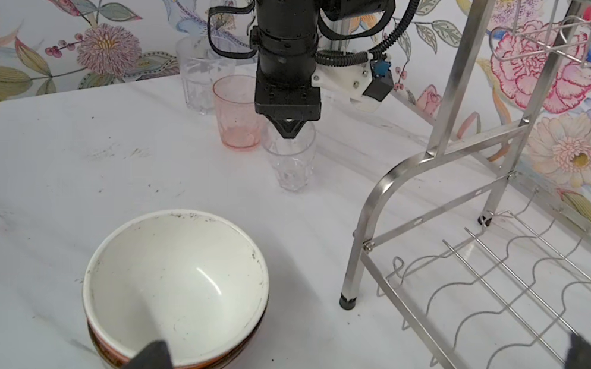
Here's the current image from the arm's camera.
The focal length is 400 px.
Prompt: Kindly provide the distance between the surface at (536, 343) and the pink tumbler located at (235, 113). Answer in a sentence.
Response: In the real scene, the surface at (536, 343) and the pink tumbler located at (235, 113) are separated by 16.6 in, point to point.

Prompt: which is nearer, the surface at (154, 246) or the surface at (549, 153)
Answer in a sentence.
Response: Between the surface at (549, 153) and the surface at (154, 246), the nearer to the camera turns out to be the surface at (154, 246).

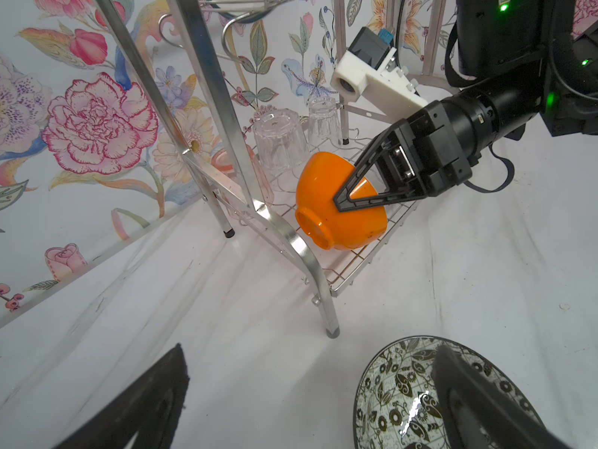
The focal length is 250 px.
Prompt: Kindly provide the distance between the patterned bowl located at (402, 397) and the surface at (579, 367). Answer in a sentence.
Response: In the real scene, the patterned bowl located at (402, 397) and the surface at (579, 367) are separated by 7.1 in, point to point.

Prompt: which is nearer, the orange bowl located at (328, 210) or the surface at (307, 258)
Answer in a sentence.
Response: Between the surface at (307, 258) and the orange bowl located at (328, 210), the nearer to the camera turns out to be the surface at (307, 258).

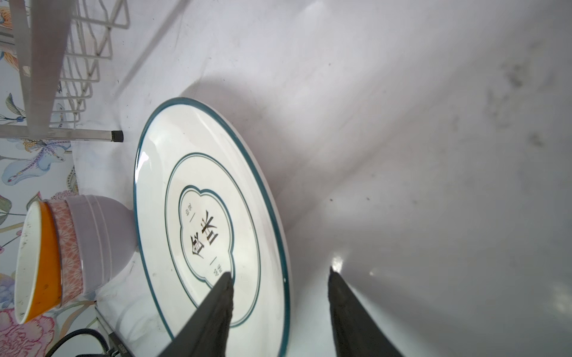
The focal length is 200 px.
Prompt: Kindly provide the distance between the surface at (337, 39) and the surface at (413, 327). Answer in a sentence.
Response: In the real scene, the surface at (337, 39) and the surface at (413, 327) are separated by 4.6 in, point to point.

Prompt: which is nearer, the white plate located at (210, 222) or the surface at (302, 195)
Answer in a sentence.
Response: Between the surface at (302, 195) and the white plate located at (210, 222), the nearer to the camera turns out to be the surface at (302, 195).

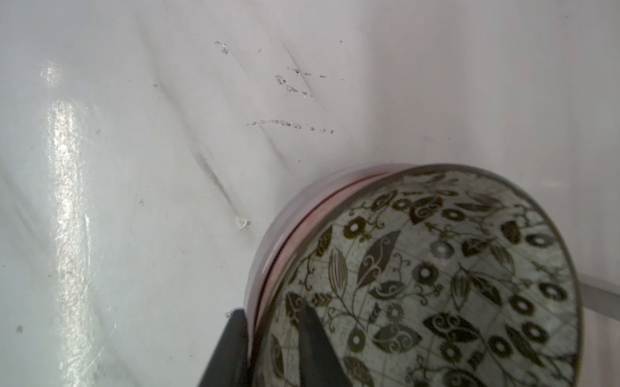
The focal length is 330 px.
Prompt: Kindly provide the distance between the surface at (595, 195) and the surface at (182, 79). Answer in a sentence.
Response: In the real scene, the surface at (595, 195) and the surface at (182, 79) are separated by 10.5 in, point to point.

Prompt: which is nearer, the veined marble table located at (68, 64) or the surface at (555, 170)
Answer in a sentence.
Response: Between the surface at (555, 170) and the veined marble table located at (68, 64), the nearer to the camera turns out to be the veined marble table located at (68, 64).

